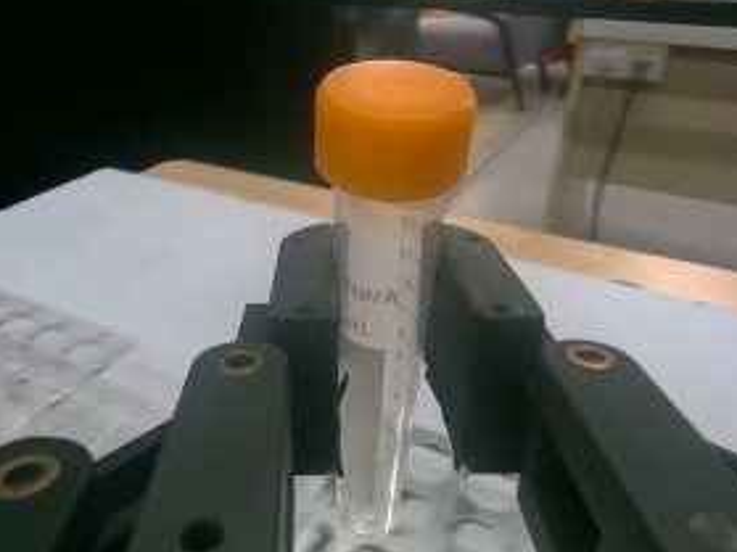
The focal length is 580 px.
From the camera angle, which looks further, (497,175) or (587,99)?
(497,175)

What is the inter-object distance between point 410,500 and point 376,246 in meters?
0.137

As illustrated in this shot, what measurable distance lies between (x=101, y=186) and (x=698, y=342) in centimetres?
56.1

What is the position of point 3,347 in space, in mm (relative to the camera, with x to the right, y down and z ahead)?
(-170, 33, 259)

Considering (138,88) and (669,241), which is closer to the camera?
(138,88)

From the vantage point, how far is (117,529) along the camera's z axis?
5.9 centimetres

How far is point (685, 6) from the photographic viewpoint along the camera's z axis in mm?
1072

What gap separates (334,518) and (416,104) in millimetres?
152

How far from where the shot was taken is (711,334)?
0.393 m

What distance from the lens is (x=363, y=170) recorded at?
0.214 feet

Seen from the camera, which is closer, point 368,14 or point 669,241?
point 368,14

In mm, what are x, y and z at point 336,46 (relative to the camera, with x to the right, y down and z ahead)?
(-85, -609, 1522)

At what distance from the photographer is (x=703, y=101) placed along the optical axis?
53.89 inches

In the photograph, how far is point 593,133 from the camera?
151.1cm

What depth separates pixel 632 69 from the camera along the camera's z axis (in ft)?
4.608

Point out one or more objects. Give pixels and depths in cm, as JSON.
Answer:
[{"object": "tube", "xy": [379, 400], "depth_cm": 9.6}]

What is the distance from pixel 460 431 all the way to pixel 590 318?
35.2cm

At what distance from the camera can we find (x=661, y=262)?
0.513 metres
